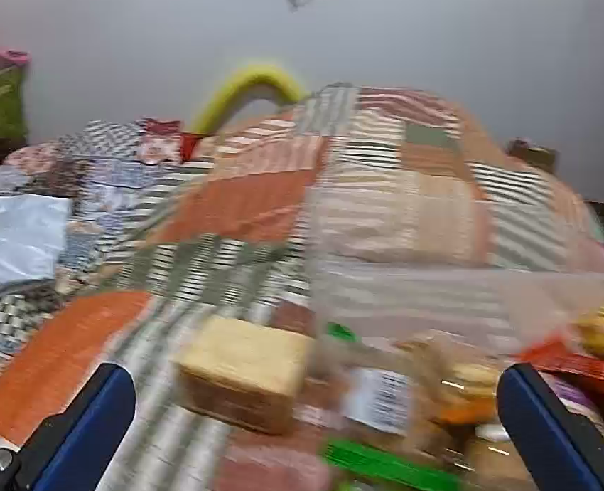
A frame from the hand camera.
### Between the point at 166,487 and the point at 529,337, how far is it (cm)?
Around 27.6 centimetres.

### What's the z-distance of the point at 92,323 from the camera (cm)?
Around 31.9 centimetres.

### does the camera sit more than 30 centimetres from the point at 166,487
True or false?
False.

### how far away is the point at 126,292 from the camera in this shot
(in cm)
Around 36.1 centimetres.

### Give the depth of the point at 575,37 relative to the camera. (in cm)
Around 148.4 centimetres.

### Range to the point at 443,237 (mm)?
Around 448 millimetres.

